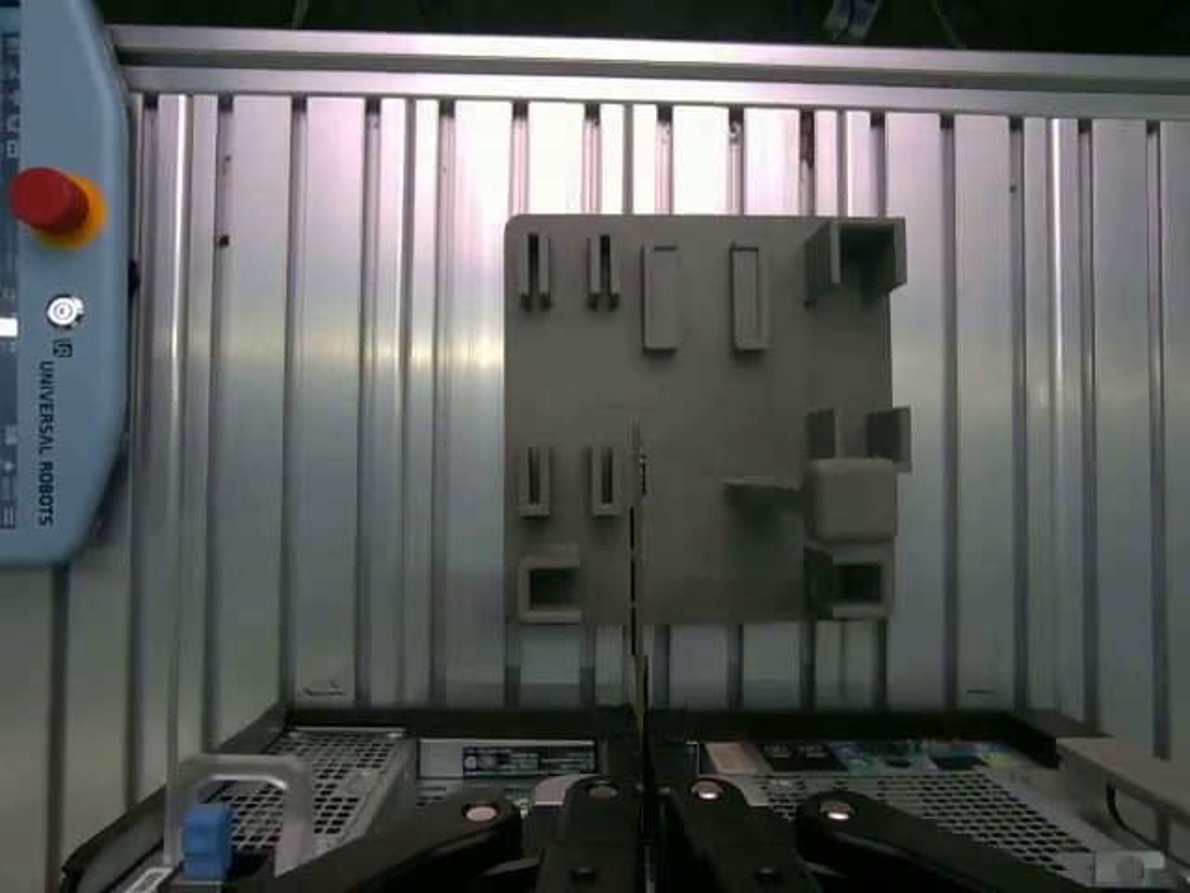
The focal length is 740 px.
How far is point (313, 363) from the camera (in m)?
0.392
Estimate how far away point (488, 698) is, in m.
0.389
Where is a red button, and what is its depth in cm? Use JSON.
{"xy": [51, 205], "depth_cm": 33.8}
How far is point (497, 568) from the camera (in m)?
0.392
